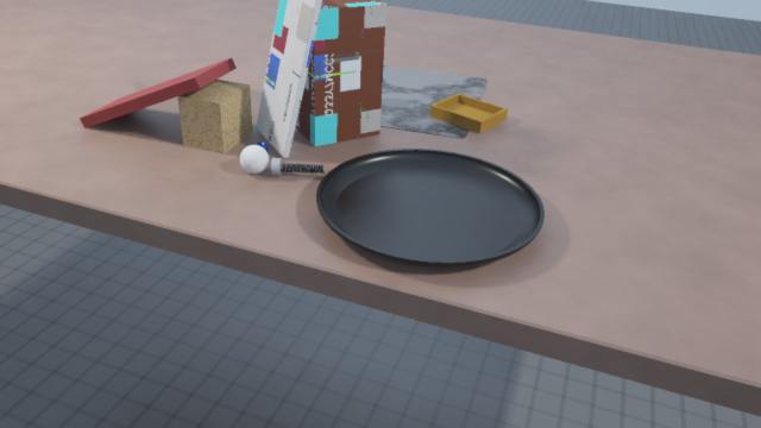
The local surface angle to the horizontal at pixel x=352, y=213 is 0°.
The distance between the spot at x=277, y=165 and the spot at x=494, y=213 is 0.223 metres.
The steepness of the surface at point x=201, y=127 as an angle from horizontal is 90°.
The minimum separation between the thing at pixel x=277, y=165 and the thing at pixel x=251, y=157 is 0.004 metres.
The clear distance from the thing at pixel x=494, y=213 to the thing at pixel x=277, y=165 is 0.014 metres.
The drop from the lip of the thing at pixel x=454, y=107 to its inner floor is 0.012 metres.
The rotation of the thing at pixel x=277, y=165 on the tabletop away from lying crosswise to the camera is 0°.
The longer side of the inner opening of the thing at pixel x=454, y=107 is 0.070 metres.
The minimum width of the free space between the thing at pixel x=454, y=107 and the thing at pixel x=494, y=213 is 0.102 metres.
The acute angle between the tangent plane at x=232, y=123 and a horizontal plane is 90°.
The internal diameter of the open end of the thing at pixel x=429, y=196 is 0.207 metres.
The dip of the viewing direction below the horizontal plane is 31°.
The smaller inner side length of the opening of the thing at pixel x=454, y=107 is 0.058 metres.
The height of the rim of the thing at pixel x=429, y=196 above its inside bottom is 0.013 metres.
